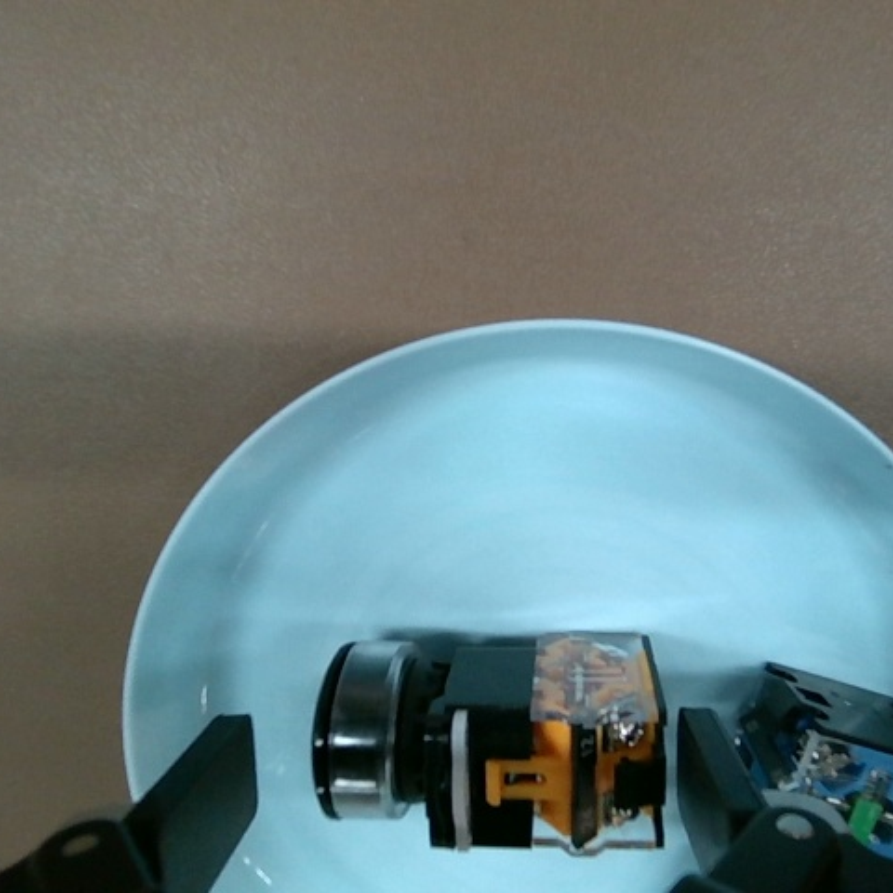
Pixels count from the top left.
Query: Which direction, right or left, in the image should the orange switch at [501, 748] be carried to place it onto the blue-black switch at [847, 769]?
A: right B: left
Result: A
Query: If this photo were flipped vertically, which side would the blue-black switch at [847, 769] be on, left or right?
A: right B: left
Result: A
